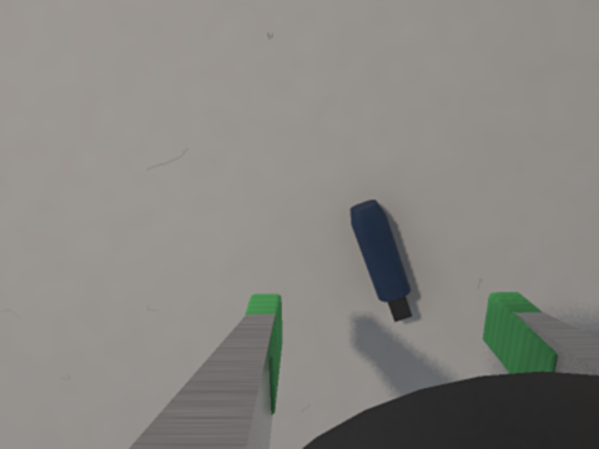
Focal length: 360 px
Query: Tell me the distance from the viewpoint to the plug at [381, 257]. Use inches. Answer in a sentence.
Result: The plug at [381, 257] has a depth from the camera of 5.6 inches.
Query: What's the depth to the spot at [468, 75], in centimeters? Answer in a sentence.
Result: The camera sees the spot at [468, 75] at a depth of 13.3 centimeters.
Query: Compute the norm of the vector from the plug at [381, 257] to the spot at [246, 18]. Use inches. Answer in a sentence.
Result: A straight line from the plug at [381, 257] to the spot at [246, 18] would be 4.0 inches long.
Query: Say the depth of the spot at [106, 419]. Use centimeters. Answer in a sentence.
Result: The spot at [106, 419] is at a depth of 18.9 centimeters.
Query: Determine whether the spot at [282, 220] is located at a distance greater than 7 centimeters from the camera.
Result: yep
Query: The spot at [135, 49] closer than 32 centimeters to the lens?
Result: yep
